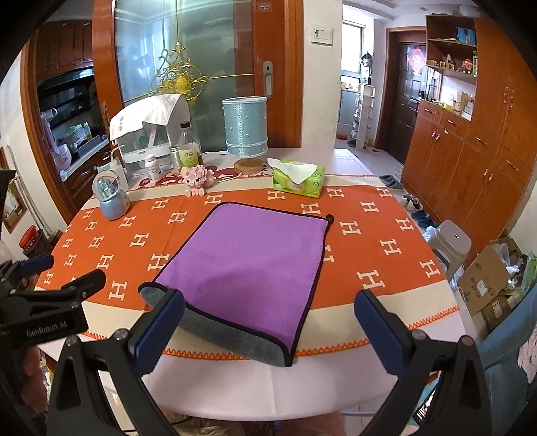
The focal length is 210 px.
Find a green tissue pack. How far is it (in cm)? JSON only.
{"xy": [291, 176], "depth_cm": 51.1}
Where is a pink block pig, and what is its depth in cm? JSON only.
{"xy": [198, 177], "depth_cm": 55.0}
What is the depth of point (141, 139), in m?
0.641
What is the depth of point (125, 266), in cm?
38.6
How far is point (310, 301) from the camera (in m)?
0.332
